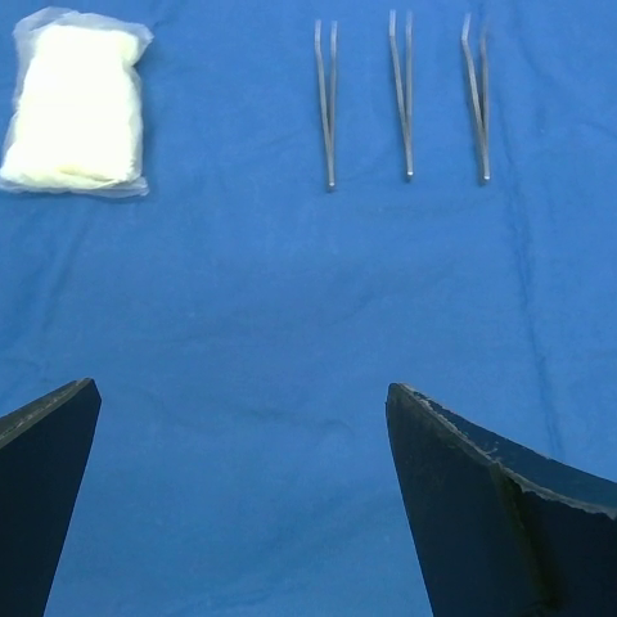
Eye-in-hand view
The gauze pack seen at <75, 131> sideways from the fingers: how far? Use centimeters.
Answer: 10.6 cm to the left, roughly.
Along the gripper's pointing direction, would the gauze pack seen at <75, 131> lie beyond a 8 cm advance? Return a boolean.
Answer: True
